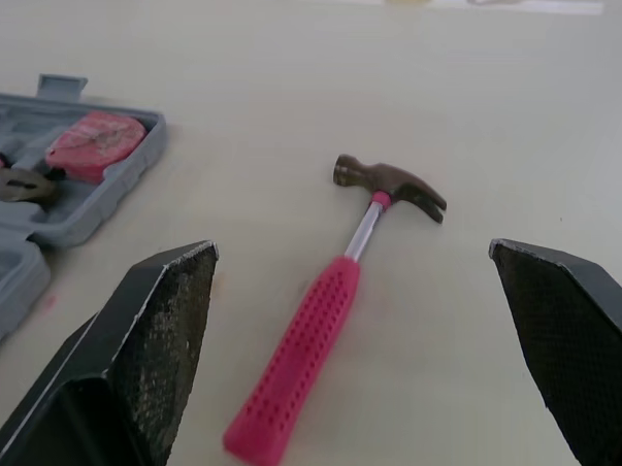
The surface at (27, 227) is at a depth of 21 centimeters.
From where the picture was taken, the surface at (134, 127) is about 27 centimeters away.
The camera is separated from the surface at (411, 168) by 26 centimeters.
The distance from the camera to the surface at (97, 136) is 27 centimeters.
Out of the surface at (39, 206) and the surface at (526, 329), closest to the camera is the surface at (526, 329).
